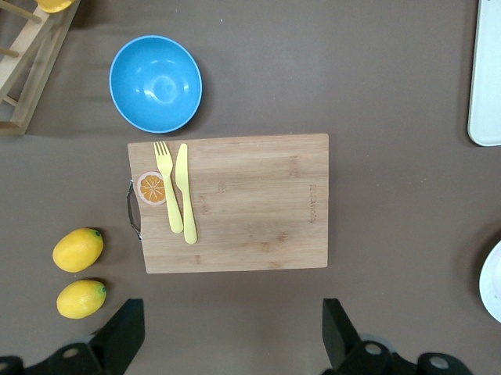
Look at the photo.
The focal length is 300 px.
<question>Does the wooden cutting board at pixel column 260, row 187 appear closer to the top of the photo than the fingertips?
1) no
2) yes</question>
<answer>2) yes</answer>
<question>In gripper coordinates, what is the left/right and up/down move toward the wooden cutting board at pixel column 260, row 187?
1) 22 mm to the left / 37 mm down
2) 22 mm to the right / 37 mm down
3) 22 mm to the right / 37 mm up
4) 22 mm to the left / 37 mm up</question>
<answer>3) 22 mm to the right / 37 mm up</answer>
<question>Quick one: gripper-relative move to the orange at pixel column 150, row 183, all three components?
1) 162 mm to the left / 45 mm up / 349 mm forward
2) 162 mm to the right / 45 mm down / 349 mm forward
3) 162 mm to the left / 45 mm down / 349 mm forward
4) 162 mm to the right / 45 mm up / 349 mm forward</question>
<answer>1) 162 mm to the left / 45 mm up / 349 mm forward</answer>
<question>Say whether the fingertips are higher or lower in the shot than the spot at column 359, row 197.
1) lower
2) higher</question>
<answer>1) lower</answer>
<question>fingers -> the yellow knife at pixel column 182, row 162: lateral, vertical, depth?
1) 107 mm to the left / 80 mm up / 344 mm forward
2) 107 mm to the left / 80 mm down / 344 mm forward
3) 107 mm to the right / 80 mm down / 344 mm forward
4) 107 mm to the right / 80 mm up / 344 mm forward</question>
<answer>1) 107 mm to the left / 80 mm up / 344 mm forward</answer>
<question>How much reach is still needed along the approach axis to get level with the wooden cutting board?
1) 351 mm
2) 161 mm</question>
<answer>1) 351 mm</answer>
